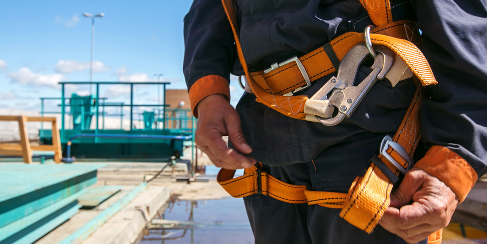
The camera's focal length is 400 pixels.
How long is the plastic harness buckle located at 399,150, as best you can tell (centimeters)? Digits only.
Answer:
7.6
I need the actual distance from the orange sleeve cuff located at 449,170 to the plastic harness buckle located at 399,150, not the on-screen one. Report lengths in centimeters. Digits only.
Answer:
9.7
